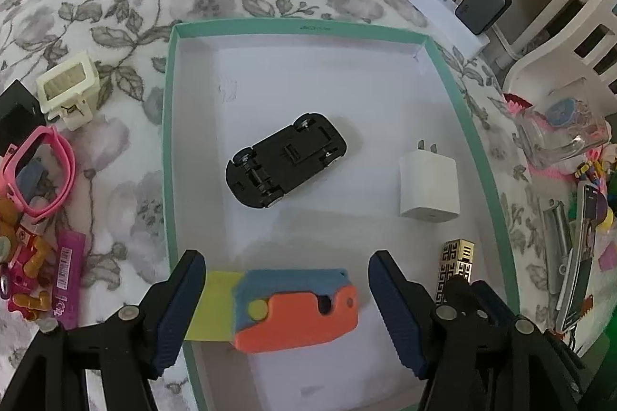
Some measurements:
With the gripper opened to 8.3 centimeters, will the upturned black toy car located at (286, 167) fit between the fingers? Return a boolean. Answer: True
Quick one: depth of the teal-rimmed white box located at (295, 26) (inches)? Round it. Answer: 8 inches.
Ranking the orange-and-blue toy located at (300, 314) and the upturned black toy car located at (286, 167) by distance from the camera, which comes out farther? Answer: The upturned black toy car.
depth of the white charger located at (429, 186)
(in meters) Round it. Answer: 0.18 meters.
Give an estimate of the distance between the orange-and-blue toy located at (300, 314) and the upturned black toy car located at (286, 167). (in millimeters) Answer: 81 millimeters.
